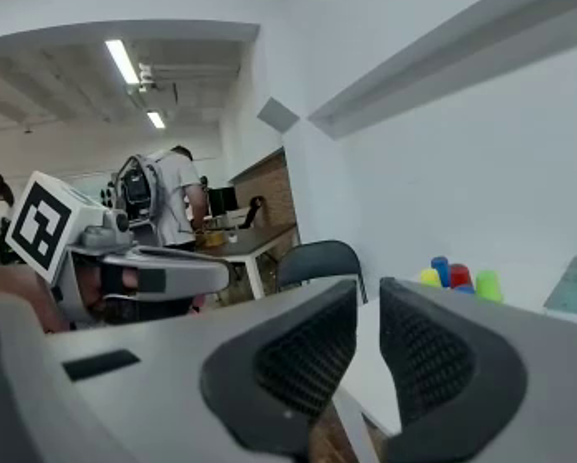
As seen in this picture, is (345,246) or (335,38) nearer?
(335,38)

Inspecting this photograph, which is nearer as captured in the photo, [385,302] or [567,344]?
[567,344]

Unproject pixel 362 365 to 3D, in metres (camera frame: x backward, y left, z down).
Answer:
(-0.501, -0.134, 0.282)

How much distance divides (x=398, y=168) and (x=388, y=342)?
3.213 feet

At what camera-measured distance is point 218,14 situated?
1.173m

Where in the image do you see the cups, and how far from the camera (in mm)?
(458, 276), 540 mm

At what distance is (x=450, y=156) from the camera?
687mm

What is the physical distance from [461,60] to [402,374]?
0.841 meters

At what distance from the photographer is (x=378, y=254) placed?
4.204 ft

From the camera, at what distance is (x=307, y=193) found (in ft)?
4.836

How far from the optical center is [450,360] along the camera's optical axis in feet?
0.234

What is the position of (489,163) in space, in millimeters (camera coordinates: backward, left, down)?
(-558, -583, -172)

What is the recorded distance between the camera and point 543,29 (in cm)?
25.9

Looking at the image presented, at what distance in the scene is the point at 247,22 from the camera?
4.007 ft

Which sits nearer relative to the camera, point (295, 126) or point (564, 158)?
point (564, 158)

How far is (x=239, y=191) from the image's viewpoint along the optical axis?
5.343m

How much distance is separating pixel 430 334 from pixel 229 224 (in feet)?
13.565

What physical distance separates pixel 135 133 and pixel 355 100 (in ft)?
19.245
